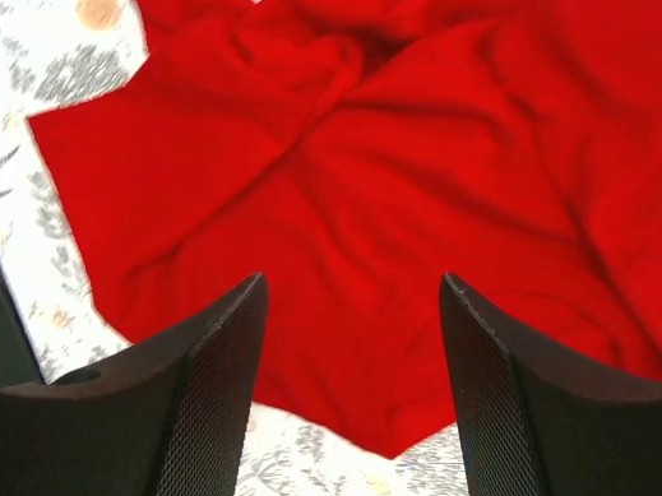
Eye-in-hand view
| lateral gap from the jaws to the red cloth at 478,105 | Right 6.9 cm. |
| TCP lateral offset to the grey floral-print cloth at 45,35 | Left 20.0 cm. |
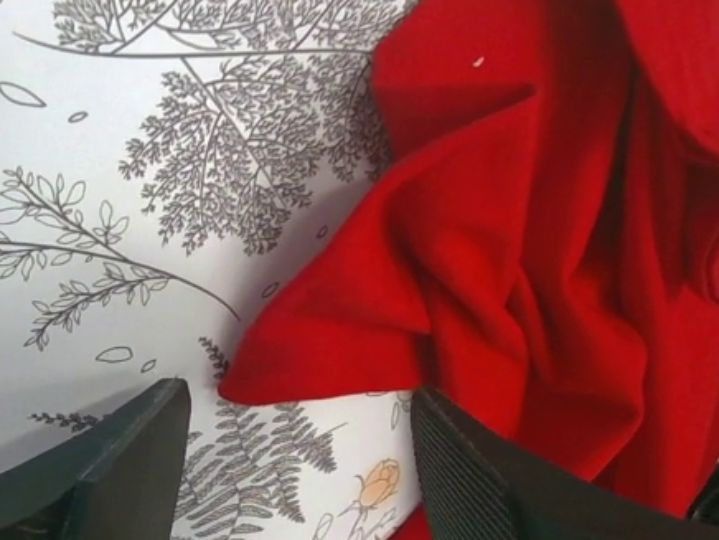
| lateral gap from the jaws to the red cloth at 607,94 | Right 9.9 cm. |
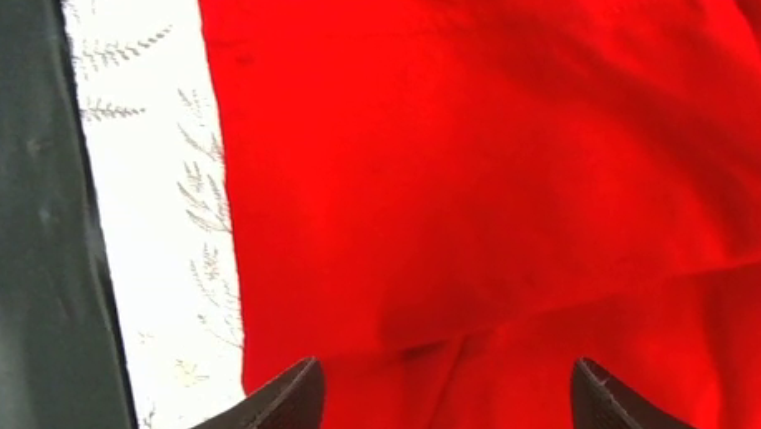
| lateral gap from the jaws to the red cloth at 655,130 | Right 4.6 cm. |
